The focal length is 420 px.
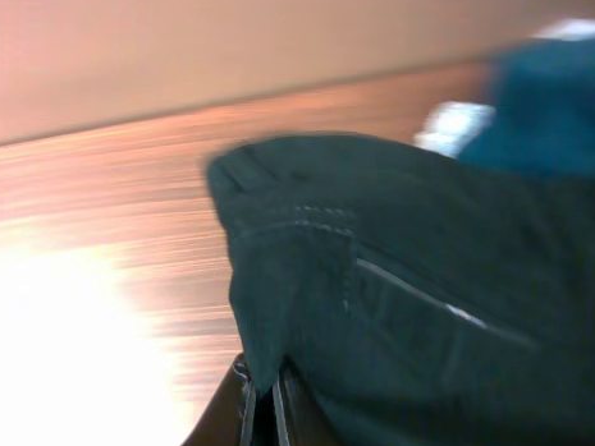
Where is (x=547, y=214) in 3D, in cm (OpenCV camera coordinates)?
(21.1, -0.8, 36.4)

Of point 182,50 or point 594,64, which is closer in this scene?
point 182,50

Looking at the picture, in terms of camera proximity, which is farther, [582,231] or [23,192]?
[23,192]

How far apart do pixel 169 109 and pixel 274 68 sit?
0.120 meters

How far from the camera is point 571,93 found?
39.1 cm

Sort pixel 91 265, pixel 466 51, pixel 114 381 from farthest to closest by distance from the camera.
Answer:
pixel 466 51 → pixel 91 265 → pixel 114 381

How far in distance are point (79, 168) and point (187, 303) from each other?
0.638 ft

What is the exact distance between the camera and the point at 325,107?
41.5cm

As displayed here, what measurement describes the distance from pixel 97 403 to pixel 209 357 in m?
0.100

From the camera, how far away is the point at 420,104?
1.330ft

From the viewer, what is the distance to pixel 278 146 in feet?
1.329

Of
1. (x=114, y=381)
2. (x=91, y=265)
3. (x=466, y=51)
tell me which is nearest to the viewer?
(x=114, y=381)

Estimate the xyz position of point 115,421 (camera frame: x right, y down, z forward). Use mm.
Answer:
(-147, 160, 325)

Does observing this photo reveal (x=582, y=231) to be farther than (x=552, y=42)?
No

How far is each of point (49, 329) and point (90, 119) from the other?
0.214 meters

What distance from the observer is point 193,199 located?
392 mm

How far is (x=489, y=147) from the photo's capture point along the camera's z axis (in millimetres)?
390

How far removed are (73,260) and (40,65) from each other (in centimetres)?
17.6

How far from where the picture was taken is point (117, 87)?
382 millimetres

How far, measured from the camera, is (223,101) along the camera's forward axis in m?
0.426

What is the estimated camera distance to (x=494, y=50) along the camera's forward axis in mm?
410

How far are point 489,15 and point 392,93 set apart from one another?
10.2 centimetres

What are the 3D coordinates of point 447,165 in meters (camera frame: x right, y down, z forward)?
(0.139, -0.054, 0.395)
